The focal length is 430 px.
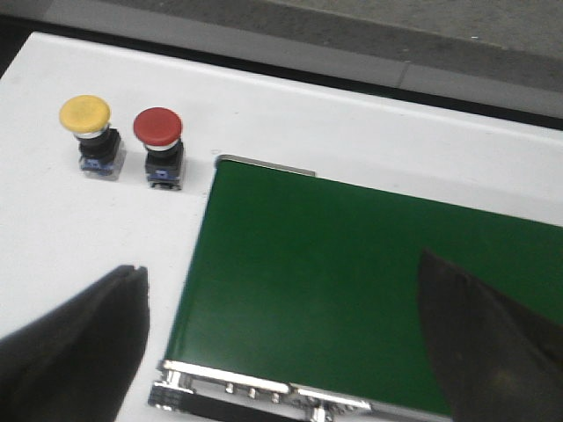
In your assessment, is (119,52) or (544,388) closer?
(544,388)

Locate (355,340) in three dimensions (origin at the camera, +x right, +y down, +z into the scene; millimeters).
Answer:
(48, 97, 281)

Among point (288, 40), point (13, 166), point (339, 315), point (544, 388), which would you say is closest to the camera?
point (544, 388)

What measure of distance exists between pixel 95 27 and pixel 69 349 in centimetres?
49.0

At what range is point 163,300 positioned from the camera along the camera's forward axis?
0.347m

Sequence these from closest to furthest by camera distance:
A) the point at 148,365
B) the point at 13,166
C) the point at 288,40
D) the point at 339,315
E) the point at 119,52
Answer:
the point at 339,315, the point at 148,365, the point at 13,166, the point at 288,40, the point at 119,52

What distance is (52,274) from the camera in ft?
1.142

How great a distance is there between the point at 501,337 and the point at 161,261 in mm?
319

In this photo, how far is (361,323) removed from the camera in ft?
0.942

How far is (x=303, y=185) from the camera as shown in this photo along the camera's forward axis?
33.7 centimetres

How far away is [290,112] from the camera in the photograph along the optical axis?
1.522 ft

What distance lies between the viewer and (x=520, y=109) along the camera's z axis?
1.607 ft

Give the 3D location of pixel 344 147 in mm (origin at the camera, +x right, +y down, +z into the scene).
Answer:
(64, -46, 446)

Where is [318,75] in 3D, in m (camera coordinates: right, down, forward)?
(0.041, -0.134, 0.497)

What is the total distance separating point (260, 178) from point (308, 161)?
0.108 meters

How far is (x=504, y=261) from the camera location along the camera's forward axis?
32.1 cm

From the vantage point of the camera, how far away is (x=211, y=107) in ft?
1.492

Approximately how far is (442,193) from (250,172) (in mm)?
206

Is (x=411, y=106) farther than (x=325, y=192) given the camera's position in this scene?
Yes

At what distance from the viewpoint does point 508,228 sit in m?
0.336

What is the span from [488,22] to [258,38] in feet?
0.748

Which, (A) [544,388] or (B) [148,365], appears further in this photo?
(B) [148,365]

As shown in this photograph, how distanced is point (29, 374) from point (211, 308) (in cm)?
22.4
